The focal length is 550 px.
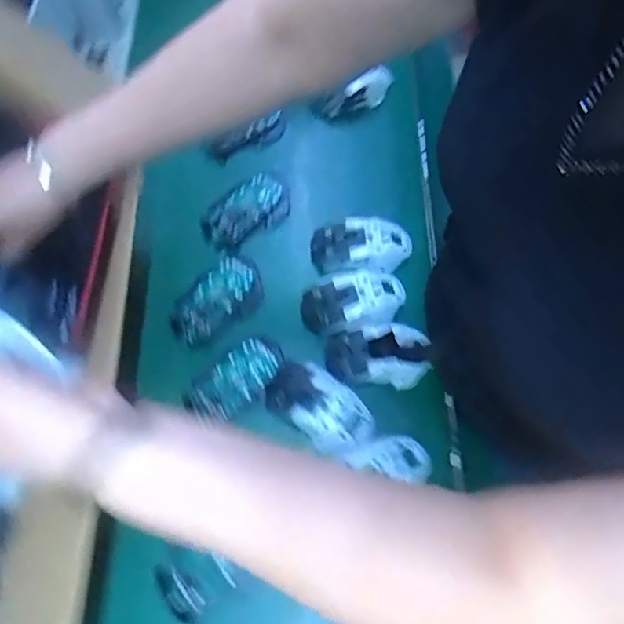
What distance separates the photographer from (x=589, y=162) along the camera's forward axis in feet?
0.735

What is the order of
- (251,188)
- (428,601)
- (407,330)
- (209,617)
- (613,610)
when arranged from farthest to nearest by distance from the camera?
(251,188)
(407,330)
(209,617)
(428,601)
(613,610)

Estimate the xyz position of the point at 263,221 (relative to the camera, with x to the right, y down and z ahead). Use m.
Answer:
(-0.059, -0.110, 0.671)

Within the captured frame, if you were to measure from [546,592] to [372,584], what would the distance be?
0.078m

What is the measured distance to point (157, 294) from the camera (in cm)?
68.8

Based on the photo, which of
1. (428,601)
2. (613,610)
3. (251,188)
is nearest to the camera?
(613,610)

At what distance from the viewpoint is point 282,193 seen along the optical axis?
26.93 inches

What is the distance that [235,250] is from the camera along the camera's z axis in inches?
26.18

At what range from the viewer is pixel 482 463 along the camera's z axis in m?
0.540

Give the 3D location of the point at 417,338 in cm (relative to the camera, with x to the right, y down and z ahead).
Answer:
(11.3, 2.9, 58.4)

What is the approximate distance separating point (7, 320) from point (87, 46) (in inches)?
24.40

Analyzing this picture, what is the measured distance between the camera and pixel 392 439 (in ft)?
1.789

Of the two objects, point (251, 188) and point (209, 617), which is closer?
point (209, 617)

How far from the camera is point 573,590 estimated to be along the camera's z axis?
0.225 m

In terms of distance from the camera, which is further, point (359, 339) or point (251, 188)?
point (251, 188)

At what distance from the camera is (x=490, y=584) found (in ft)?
0.813

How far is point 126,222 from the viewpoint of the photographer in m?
0.522

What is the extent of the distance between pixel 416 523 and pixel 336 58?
1.011 ft

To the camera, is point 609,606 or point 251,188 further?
point 251,188

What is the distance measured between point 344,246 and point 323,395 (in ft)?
0.554

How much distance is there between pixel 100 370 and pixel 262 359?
16.0 cm

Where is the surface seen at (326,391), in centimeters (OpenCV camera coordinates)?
(1.5, 8.1, 55.8)

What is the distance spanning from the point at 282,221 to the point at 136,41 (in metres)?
0.408
